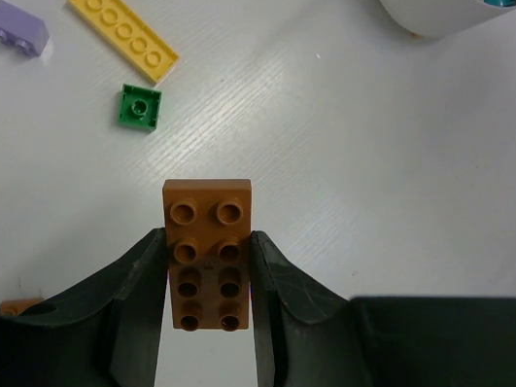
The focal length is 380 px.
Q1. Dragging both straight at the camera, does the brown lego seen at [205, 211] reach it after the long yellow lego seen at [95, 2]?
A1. no

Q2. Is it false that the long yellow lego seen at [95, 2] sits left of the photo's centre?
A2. no

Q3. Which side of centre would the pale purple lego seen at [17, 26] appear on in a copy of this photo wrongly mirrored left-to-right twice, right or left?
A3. left

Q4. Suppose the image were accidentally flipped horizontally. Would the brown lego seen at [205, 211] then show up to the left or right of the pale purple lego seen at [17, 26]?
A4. left

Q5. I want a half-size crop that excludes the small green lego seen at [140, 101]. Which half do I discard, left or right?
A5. left

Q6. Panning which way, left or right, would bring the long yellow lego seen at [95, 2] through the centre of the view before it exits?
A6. left

